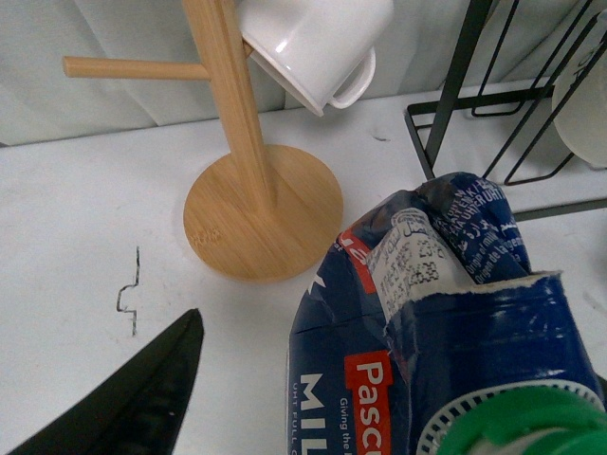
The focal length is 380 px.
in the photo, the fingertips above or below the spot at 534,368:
Above.
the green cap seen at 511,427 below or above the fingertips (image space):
Below.
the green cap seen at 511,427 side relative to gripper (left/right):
Right.
